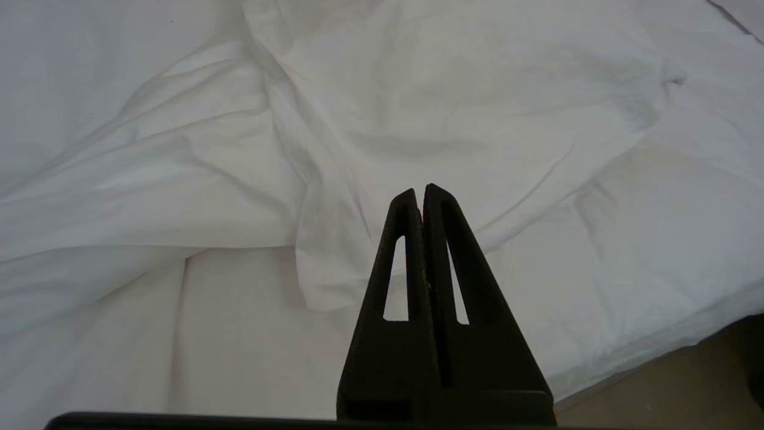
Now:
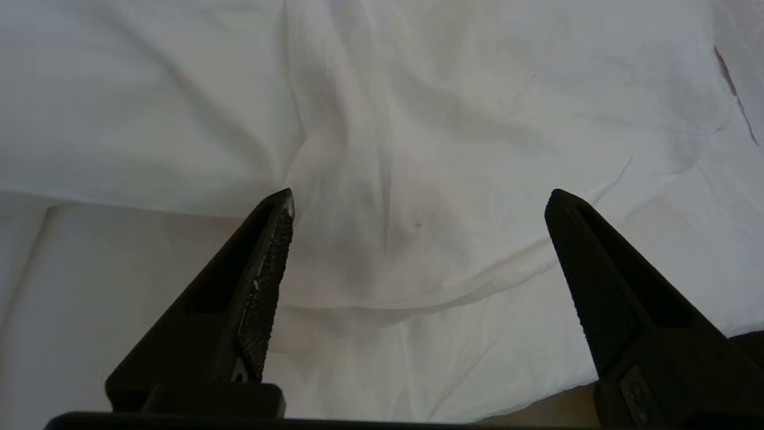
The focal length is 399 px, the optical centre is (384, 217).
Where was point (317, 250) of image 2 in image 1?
[327, 250]
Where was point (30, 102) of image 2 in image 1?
[170, 204]
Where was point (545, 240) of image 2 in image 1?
[508, 211]
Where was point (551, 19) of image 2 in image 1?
[453, 64]
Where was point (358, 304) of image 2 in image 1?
[363, 277]
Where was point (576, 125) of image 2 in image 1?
[506, 123]
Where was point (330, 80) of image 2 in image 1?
[309, 153]
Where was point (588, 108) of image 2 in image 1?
[514, 108]
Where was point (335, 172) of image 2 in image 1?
[325, 202]
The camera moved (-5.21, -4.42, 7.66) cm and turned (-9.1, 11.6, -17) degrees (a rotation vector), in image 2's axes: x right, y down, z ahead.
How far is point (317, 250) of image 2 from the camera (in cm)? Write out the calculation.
Match in image 1: (327, 250)
Lens distortion: small
Corrected for the turn = (327, 250) rotated by (9.1, -11.6, 17) degrees = (244, 156)
Shift in y = 156 − 250 = -94 px
Pixels from centre = 156 − 217 = -61 px
Depth = (focal length × move down − pixels from centre × move ahead) / shift = (399 × (-4.42) − (-61) × 7.66) / (-94) = (-1763.58 − (-467.26)) / (-94) = -1296.32 / (-94) = 13.8 cm
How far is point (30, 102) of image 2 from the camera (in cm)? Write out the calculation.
Match in image 1: (170, 204)
Lens distortion: small
Corrected for the turn = (170, 204) rotated by (9.1, -11.6, 17) degrees = (69, 46)
Shift in y = 46 − 102 = -56 px
Pixels from centre = 46 − 217 = -171 px
Depth = (focal length × move down − pixels from centre × move ahead) / shift = (399 × (-4.42) − (-171) × 7.66) / (-56) = (-1763.58 − (-1309.86)) / (-56) = -453.72 / (-56) = 8.1 cm
